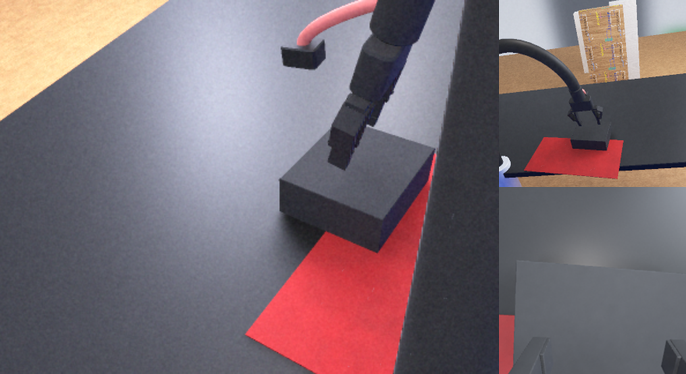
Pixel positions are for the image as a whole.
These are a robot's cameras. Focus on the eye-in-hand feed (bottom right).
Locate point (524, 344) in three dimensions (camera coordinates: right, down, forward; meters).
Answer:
(-0.057, 0.054, 0.126)

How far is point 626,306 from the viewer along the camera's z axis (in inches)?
5.03

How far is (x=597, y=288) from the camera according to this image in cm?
12.5

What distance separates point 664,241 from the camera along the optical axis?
17.8cm

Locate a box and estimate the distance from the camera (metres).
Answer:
(602, 328), 0.129 metres

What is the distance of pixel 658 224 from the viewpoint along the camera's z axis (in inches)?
6.93

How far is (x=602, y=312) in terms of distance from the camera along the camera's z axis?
12.7 cm

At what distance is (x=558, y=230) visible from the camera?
0.17 meters

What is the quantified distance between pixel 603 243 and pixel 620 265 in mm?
34

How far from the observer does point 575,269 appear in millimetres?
122

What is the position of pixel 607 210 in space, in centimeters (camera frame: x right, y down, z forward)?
(1.8, -8.0, 17.1)

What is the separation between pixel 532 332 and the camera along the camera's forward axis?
0.12 m
